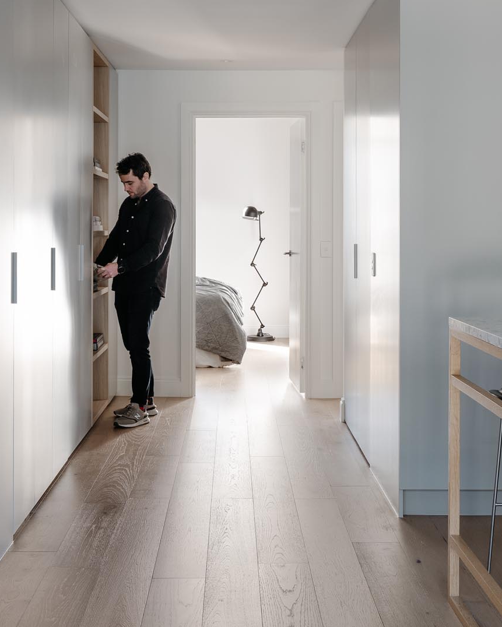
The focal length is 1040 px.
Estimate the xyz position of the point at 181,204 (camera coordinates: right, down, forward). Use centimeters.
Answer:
(-47, -74, 709)

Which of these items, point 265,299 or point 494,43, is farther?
point 265,299

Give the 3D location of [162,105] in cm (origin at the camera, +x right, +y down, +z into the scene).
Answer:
(-60, -142, 711)

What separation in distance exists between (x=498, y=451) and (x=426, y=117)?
4.44ft

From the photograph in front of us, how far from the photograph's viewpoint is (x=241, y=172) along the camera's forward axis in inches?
412

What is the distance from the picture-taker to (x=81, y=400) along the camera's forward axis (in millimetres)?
5933

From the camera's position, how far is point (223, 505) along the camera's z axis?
14.9ft

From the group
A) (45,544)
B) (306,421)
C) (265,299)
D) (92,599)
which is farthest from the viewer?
(265,299)

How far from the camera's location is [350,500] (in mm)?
4611

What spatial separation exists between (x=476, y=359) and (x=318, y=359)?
117 inches

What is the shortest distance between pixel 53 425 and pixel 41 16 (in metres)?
1.87

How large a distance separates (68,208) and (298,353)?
260 centimetres

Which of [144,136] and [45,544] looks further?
[144,136]

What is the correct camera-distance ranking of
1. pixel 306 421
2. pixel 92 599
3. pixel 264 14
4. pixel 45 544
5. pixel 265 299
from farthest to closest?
pixel 265 299 → pixel 306 421 → pixel 264 14 → pixel 45 544 → pixel 92 599

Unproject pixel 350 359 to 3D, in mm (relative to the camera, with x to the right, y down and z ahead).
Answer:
(570, 261, 6025)

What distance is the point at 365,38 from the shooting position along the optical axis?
5.19 meters

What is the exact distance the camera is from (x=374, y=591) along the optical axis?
3.47 meters

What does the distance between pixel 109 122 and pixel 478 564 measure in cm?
470

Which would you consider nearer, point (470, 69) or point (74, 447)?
point (470, 69)

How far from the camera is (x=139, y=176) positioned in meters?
6.42

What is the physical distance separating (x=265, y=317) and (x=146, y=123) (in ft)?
12.2

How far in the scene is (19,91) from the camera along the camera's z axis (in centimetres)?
406

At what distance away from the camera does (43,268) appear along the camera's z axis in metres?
4.70
